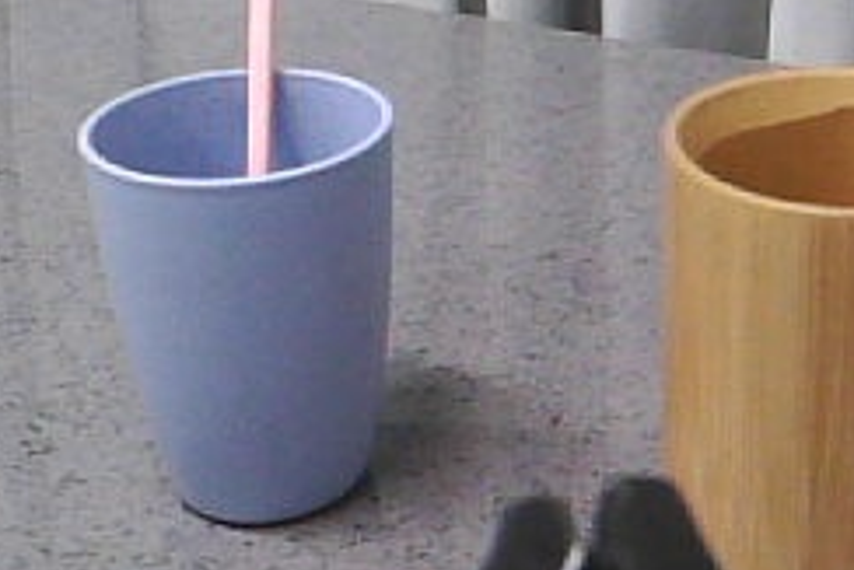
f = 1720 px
> To reach the blue cup, which way would the yellow-brown bamboo cylinder need to slide across the image, right or left?
left
> Is the blue cup thinner than 100 mm across? Yes or no?
Yes
